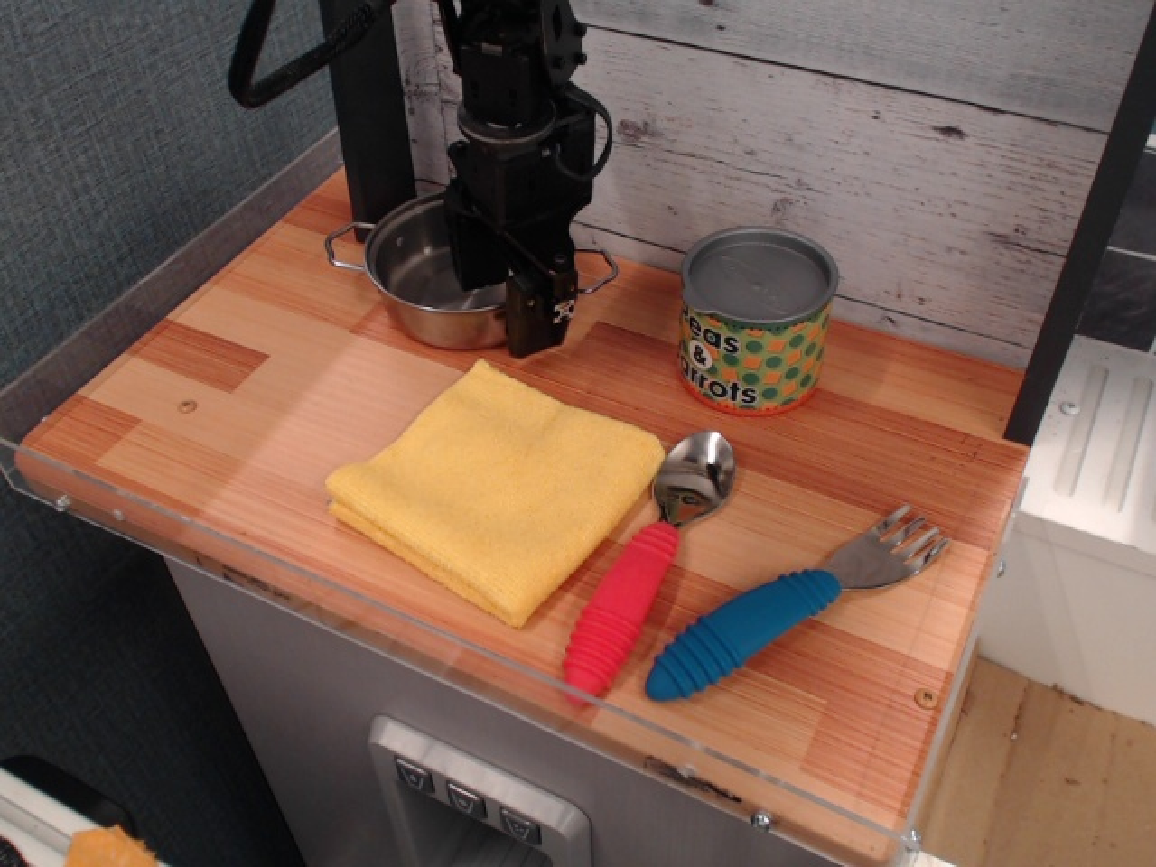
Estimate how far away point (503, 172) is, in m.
0.45
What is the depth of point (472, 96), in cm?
43.1
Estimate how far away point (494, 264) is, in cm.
53.4
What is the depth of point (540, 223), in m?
0.47
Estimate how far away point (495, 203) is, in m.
0.46
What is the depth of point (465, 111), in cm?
43.9
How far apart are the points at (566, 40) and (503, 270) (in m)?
0.14
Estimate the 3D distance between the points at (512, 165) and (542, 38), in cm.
5.1
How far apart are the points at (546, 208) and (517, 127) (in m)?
0.05
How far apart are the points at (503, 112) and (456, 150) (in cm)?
7.5
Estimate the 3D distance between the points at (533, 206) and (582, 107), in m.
0.05
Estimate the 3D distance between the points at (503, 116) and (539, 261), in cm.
5.9
